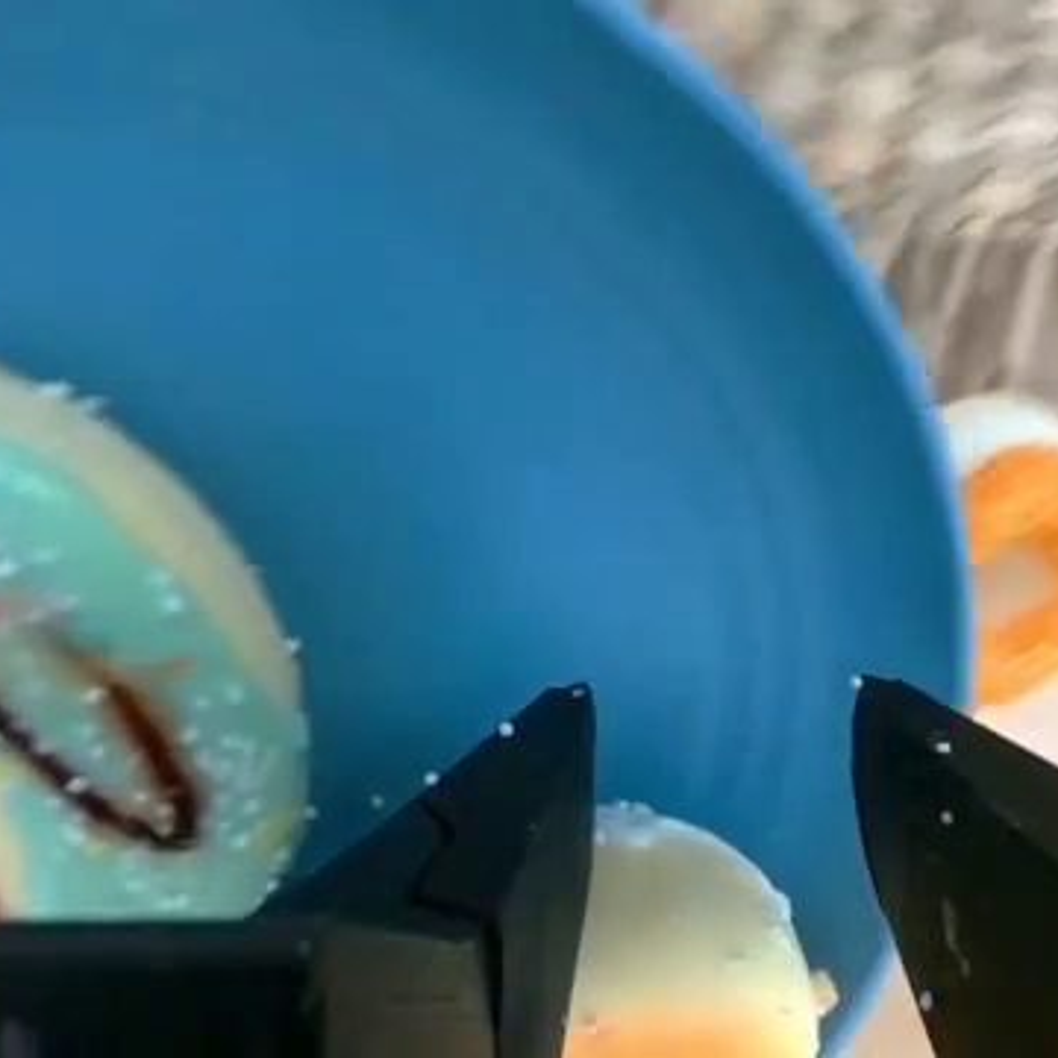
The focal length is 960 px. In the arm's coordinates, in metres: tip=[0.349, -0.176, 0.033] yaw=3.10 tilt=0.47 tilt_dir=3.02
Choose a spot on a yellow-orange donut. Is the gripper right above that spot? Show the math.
Yellow-orange donut: pixel (1041, 498)
Going straight down, the gripper lands at: (645, 640)
Offset right in the image: about 0.058 m
Offset up in the image: about 0.013 m
Image right, in the arm's axes = (cos(yaw), sin(yaw)) = (cos(3.10), sin(3.10)) = (-0.999, 0.042)
Image up, in the arm's axes = (-sin(yaw), cos(yaw)) = (-0.042, -0.999)
Move = offset right * image right + offset up * image up = 0.058 * (-0.999, 0.042) + 0.013 * (-0.042, -0.999) = (-0.058, -0.011) m
Goal = tip + move = (0.349, -0.176) + (-0.058, -0.011) = (0.291, -0.187) m
Distance to move = sqrt((-0.058)^2 + (-0.011)^2) = 0.059 m
Lined up (within 0.02 m)? 0.059 >= 0.02, so no
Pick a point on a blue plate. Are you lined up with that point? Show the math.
Blue plate: pixel (433, 265)
Going straight down, the gripper lands at: (645, 640)
Offset right in the image: about -0.022 m
Offset up in the image: about 0.048 m
Image right, in the arm's axes = (cos(yaw), sin(yaw)) = (cos(3.10), sin(3.10)) = (-0.999, 0.042)
Image up, in the arm's axes = (-sin(yaw), cos(yaw)) = (-0.042, -0.999)
Move = offset right * image right + offset up * image up = -0.022 * (-0.999, 0.042) + 0.048 * (-0.042, -0.999) = (0.020, -0.049) m
Goal = tip + move = (0.349, -0.176) + (0.020, -0.049) = (0.369, -0.225) m
Distance to move = sqrt(0.020^2 + (-0.049)^2) = 0.053 m
Lined up (within 0.02 m)? 0.053 >= 0.02, so no
